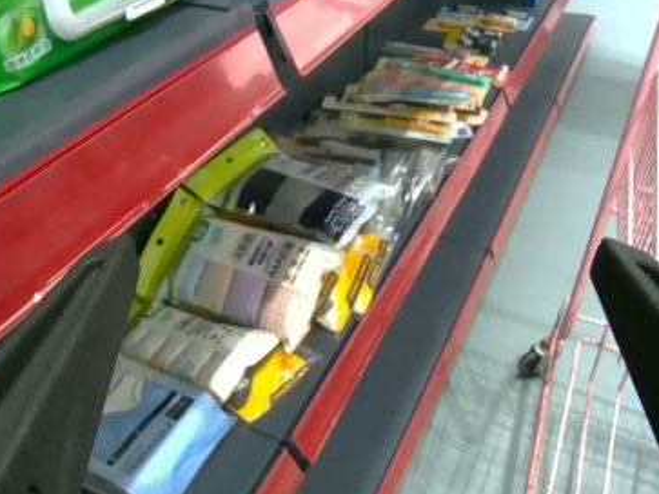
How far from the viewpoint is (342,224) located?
71.6 cm

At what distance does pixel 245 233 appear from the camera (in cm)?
73.7

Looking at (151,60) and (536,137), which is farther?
(536,137)

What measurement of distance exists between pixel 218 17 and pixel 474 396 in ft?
3.46

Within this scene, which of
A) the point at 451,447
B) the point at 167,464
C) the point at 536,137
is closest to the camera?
the point at 167,464

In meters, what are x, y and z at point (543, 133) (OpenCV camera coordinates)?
(0.599, -0.314, 1.718)

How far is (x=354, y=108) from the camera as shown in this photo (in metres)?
1.06

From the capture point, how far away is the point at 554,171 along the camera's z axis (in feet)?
5.88

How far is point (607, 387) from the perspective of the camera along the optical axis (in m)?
1.25

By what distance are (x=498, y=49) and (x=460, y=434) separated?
0.80 m

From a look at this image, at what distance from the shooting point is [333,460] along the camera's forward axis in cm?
97.8

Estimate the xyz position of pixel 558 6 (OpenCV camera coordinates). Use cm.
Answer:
(54.9, -57.5, 149.0)

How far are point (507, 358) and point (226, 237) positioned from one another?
0.79m

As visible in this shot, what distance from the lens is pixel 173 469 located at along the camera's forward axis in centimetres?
54.6

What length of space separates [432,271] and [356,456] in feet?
1.59

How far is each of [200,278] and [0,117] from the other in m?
0.49

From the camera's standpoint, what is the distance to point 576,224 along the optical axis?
162.6cm

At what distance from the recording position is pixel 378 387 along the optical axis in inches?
42.74

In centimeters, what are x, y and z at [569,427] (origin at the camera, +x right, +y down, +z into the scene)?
(47.2, 35.8, 117.5)

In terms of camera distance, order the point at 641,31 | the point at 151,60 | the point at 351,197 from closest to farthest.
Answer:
the point at 151,60, the point at 351,197, the point at 641,31

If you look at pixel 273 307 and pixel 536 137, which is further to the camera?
pixel 536 137

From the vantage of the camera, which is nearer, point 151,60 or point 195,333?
point 151,60

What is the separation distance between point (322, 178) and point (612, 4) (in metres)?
2.57
